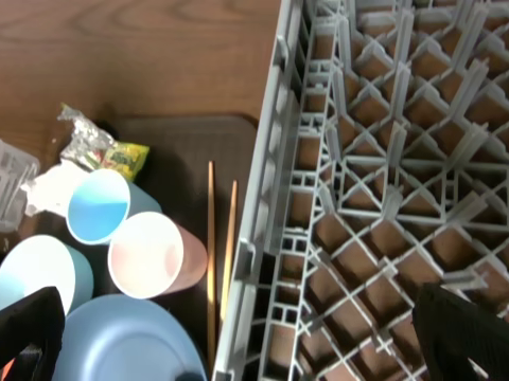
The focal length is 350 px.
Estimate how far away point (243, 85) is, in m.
0.434
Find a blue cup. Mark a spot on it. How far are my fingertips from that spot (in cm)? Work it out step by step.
Where the fingertips would meet: pixel (238, 314), depth ≈ 9.5 cm
Blue cup: pixel (107, 199), depth ≈ 37.9 cm
Ahead = object depth - fingertip depth = 37.9 - 9.5 = 28.4 cm
Right of the fingertips ≈ -14.5 cm
Down from the fingertips ≈ -2.3 cm
Total distance = √(ahead² + right² + down²) = √(28.4² + (-14.5)² + (-2.3)²) = 32.0 cm
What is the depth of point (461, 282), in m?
0.282
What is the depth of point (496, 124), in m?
0.318
